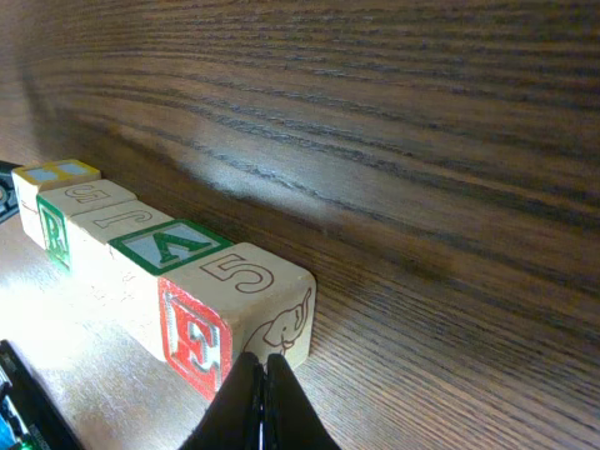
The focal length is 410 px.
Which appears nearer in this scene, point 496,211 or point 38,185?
point 496,211

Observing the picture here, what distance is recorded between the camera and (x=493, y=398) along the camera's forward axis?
87 millimetres

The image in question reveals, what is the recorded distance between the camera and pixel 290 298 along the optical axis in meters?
0.103

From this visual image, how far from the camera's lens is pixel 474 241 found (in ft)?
0.265

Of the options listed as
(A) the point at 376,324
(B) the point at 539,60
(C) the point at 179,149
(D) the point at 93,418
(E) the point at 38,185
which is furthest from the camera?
(D) the point at 93,418

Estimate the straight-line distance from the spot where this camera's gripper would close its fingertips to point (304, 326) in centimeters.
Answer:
2.2

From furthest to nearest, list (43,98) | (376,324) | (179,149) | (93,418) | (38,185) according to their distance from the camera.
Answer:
(93,418) > (43,98) > (38,185) > (179,149) > (376,324)

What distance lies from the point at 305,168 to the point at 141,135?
7.8 centimetres

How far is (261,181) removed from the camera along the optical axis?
113 millimetres

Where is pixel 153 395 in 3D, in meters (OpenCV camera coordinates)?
(-0.079, 0.092, 0.212)

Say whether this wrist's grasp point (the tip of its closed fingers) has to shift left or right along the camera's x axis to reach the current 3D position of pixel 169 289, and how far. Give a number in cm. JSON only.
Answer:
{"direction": "left", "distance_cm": 2.4}

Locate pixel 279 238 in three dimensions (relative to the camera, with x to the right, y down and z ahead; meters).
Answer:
(-0.006, 0.004, 0.115)

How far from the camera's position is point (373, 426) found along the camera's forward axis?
0.112 meters

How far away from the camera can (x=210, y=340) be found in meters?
0.095

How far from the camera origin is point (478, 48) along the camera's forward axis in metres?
0.071

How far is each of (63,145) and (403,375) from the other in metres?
0.194

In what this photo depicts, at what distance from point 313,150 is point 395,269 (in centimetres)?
3.4

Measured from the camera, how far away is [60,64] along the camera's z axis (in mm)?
176

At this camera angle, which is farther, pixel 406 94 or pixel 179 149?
pixel 179 149

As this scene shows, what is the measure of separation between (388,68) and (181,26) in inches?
2.71

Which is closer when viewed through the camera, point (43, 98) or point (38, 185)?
point (38, 185)

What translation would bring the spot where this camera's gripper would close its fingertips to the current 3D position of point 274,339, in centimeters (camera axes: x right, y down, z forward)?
(0.3, -0.6, 0.8)

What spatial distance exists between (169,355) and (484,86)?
0.320 ft

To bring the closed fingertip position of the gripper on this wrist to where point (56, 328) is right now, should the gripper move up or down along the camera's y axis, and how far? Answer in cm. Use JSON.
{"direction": "down", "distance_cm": 5.0}

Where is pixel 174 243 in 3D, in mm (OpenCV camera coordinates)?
(-39, 6, 123)

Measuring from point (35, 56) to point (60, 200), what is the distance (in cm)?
9.9

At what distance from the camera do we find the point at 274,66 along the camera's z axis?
0.099 m
